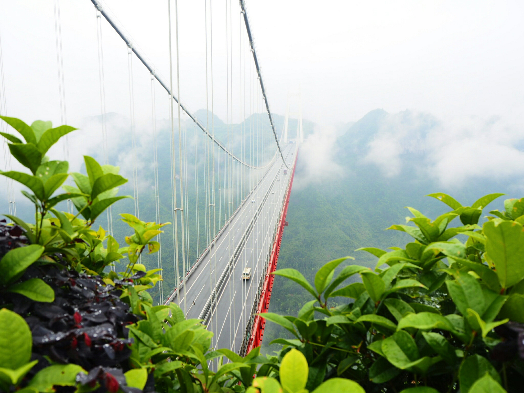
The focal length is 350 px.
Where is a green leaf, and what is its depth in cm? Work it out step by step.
Pixel: (425, 321)
Edge pixels: (400, 320), (452, 324)
Apparent span = √((452 − 400)² + (324 − 320)²) = 52 px
Physical span ≈ 7.5 cm
Depth = focal length × physical span / apparent span = 350 × 7.5 / 52 = 50.5 cm
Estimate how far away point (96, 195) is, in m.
0.533
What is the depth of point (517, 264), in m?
0.499
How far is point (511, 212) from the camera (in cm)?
57.6
